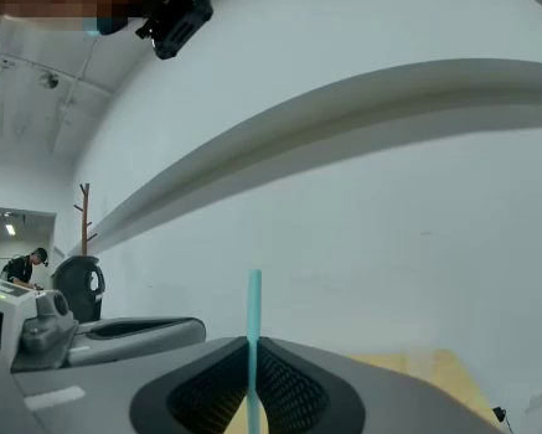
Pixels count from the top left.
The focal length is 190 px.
The distance between the camera and pixel column 79, row 259 comes out to 46.3 centimeters.
The range from the camera to pixel column 135, row 280 is 92.2 centimeters.
Of the two, pixel column 114, row 238 and pixel column 156, row 124, the farther is pixel column 114, row 238.
In camera coordinates, pixel column 228, row 130 has a depth of 54.4 centimeters.
Pixel column 225, row 106 lies at roughly 57.2 centimeters from the camera.
Pixel column 266, row 139 has a depth from the camera of 61.7 centimeters.
Measured in 3D, the distance from pixel column 228, row 130 to pixel column 156, row 124 is 51.3 centimeters.
